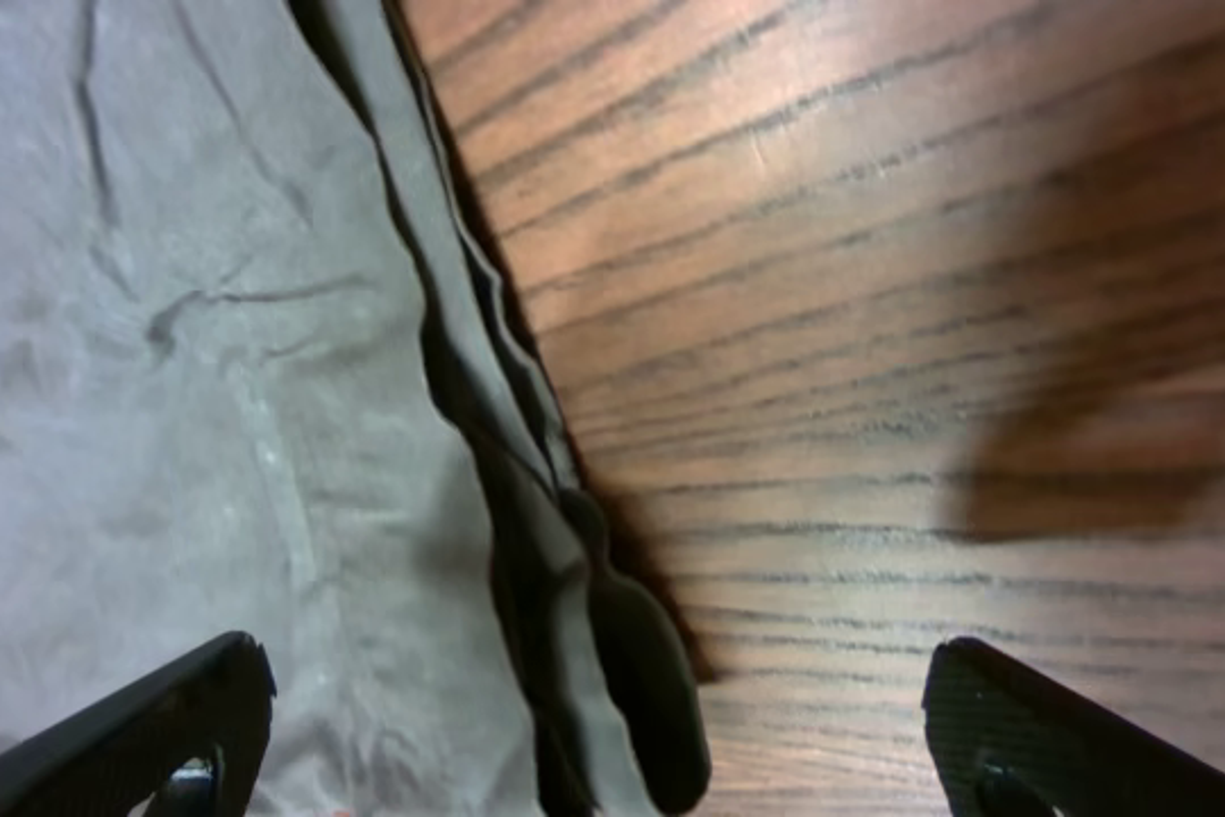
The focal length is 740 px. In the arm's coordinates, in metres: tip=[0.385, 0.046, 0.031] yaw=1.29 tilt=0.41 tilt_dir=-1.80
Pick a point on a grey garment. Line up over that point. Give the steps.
Grey garment: at (223, 427)
Going straight down, the gripper lands at: (690, 514)
Gap right in the image ≈ -0.105 m
Gap up in the image ≈ -0.002 m
Image right, in the arm's axes = (cos(yaw), sin(yaw)) = (cos(1.29), sin(1.29)) = (0.277, 0.961)
Image up, in the arm's axes = (-sin(yaw), cos(yaw)) = (-0.961, 0.277)
Move = gap right * image right + gap up * image up = -0.105 * (0.277, 0.961) + (-0.002) * (-0.961, 0.277) = (-0.027, -0.101) m
Goal = tip + move = (0.385, 0.046) + (-0.027, -0.101) = (0.358, -0.055) m
Length of the move = sqrt((-0.027)^2 + (-0.101)^2) = 0.105 m
Lined up before the move (within 0.02 m)? 0.105 >= 0.02, so no
